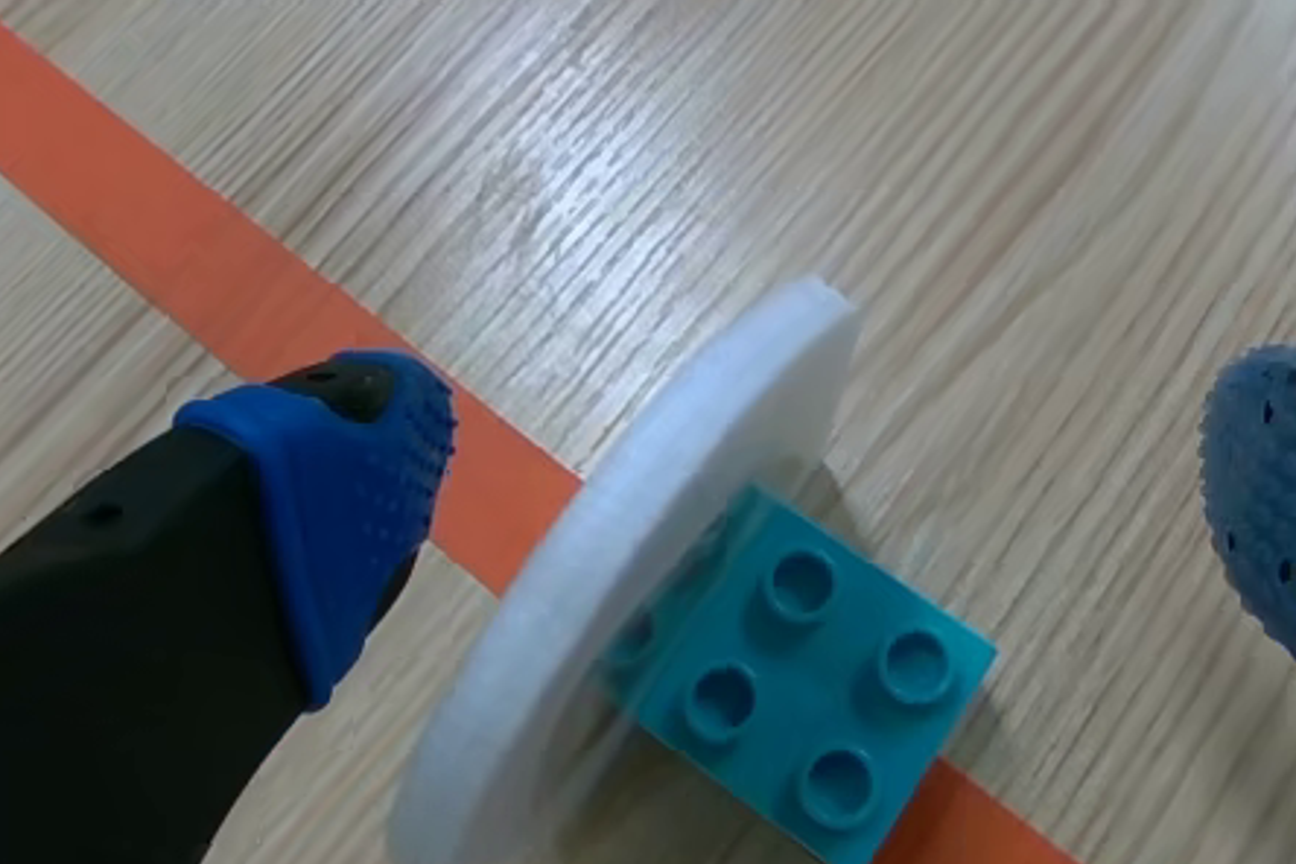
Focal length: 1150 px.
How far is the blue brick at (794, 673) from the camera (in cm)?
13.1
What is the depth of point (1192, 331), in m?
0.167
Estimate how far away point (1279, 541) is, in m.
0.105
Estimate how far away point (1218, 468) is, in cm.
11.6
